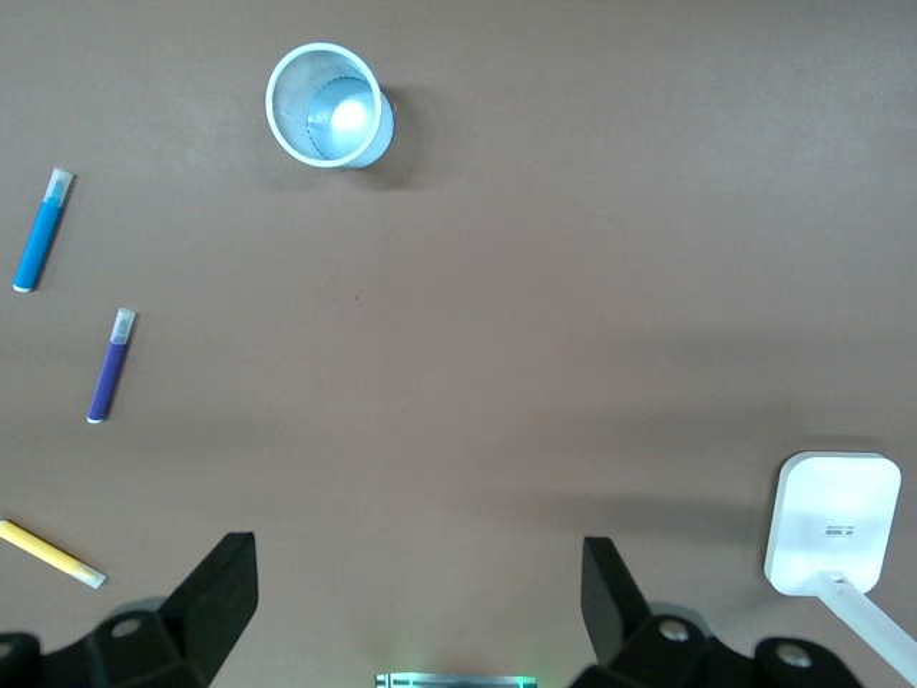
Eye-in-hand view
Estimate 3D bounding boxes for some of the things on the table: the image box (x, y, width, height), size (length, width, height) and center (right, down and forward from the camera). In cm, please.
1. light blue cup: [265, 43, 129, 125]; [9.5, 8.7, 9.5]; [-10.2, -19.6, 47.3] cm

